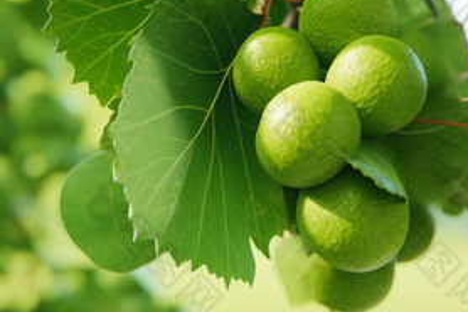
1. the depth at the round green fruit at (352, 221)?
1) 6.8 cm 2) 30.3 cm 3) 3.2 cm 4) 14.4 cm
2
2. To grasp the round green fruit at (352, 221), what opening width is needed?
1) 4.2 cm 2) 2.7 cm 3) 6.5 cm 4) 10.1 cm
1
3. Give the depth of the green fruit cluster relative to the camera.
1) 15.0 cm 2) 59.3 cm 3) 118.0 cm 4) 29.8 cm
4
